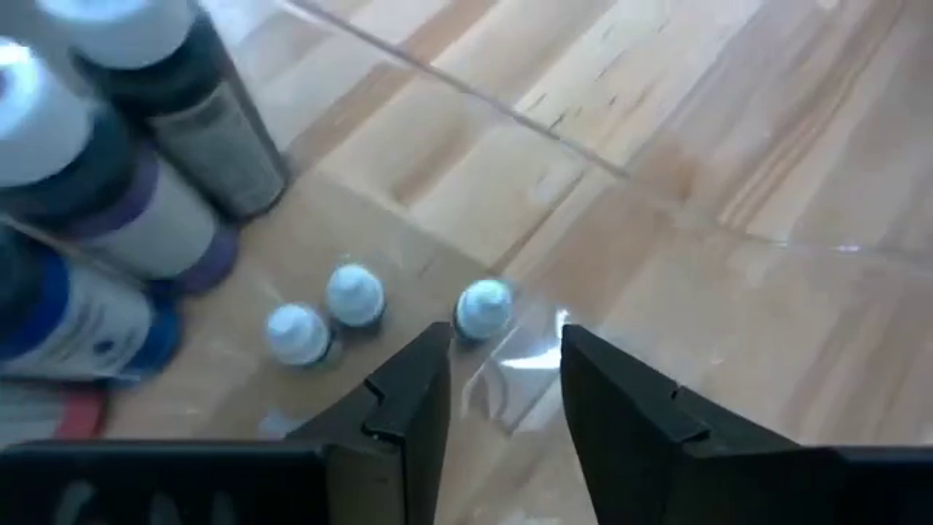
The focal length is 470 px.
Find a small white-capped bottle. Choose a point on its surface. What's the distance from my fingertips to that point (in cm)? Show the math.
Where the fingertips would meet: pixel (514, 349), depth ≈ 11.0 cm
Small white-capped bottle: pixel (299, 337), depth ≈ 13.7 cm
Ahead = object depth - fingertip depth = 13.7 - 11.0 = 2.7 cm
Right of the fingertips ≈ -6.0 cm
Down from the fingertips ≈ 0.1 cm
Total distance = √(ahead² + right² + down²) = √(2.7² + (-6.0)² + 0.1²) = 6.6 cm
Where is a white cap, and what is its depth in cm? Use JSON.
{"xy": [124, 34], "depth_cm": 10.6}
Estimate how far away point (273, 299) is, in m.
0.182
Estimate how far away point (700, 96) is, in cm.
23.1
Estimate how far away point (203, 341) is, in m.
0.175
